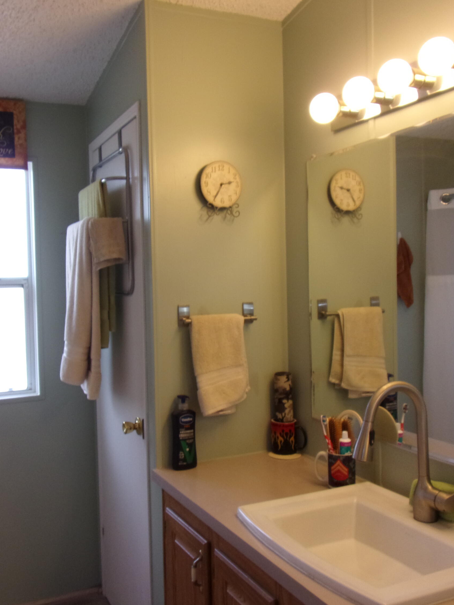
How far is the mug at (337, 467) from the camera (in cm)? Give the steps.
Opposite edges: (315, 469), (355, 469)
Actual size ~ 12.1 cm
Size in pixels = 355 - 315 = 40 px
Focal length ~ 560 px
Depth = focal length * actual size / size in pixels = 560 * 12.1 / 40 = 169.4 cm
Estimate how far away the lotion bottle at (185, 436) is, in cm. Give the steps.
Opposite edges: (183, 395), (184, 469)
Actual size ~ 23.9 cm
Size in pixels = sqrt((184 - 183)**2 + (469 - 395)**2) = 74 px
Depth = focal length * actual size / size in pixels = 560 * 23.9 / 74 = 180.9 cm
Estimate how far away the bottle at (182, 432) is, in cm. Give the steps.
Opposite edges: (183, 395), (184, 469)
Actual size ~ 23.8 cm
Size in pixels = sqrt((184 - 183)**2 + (469 - 395)**2) = 74 px
Depth = focal length * actual size / size in pixels = 560 * 23.8 / 74 = 180.1 cm
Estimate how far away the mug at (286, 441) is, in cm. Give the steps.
Opposite edges: (289, 421), (288, 459)
Actual size ~ 13.4 cm
Size in pixels = sqrt((289 - 288)**2 + (459 - 421)**2) = 38 px
Depth = focal length * actual size / size in pixels = 560 * 13.4 / 38 = 197.5 cm
